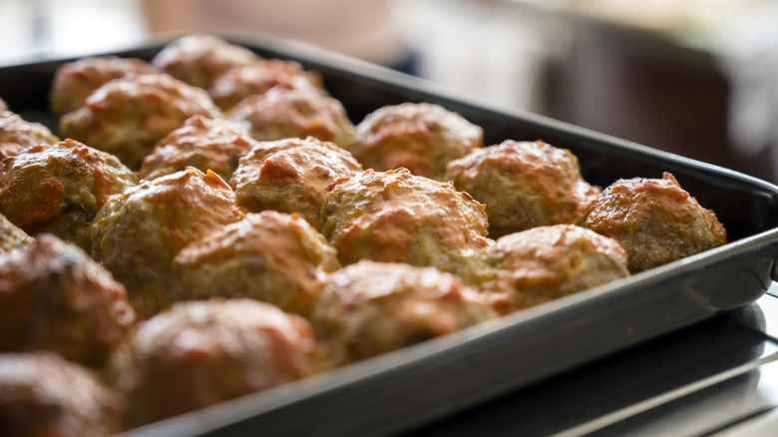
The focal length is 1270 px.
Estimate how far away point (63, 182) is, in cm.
41.1
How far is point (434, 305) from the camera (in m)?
0.331
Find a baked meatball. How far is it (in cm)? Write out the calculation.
Position in the image: (209, 357)
Endpoints: (112, 379), (311, 331)
Apparent size = sqrt((311 - 112)^2 + (379 - 331)^2) = 205 px
Physical size: about 5.0 cm
Depth = focal length * physical size / apparent size = 1270 * 5.0 / 205 = 31.0 cm
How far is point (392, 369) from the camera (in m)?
0.307
